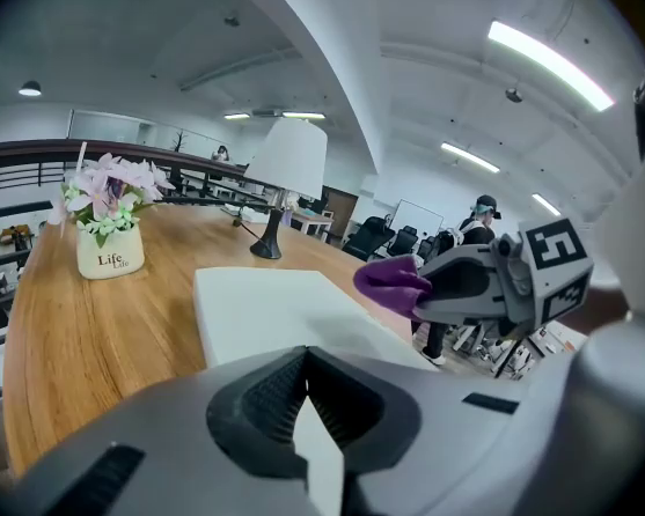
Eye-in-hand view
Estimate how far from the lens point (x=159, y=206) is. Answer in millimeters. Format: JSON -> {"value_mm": 536}
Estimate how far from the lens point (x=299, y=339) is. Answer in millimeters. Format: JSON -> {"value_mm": 178}
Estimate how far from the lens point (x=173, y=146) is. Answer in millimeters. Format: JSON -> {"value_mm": 3465}
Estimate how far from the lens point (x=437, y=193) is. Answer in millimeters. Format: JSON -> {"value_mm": 3929}
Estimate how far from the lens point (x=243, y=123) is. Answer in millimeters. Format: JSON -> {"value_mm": 4805}
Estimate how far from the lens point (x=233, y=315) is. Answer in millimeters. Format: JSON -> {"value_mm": 171}
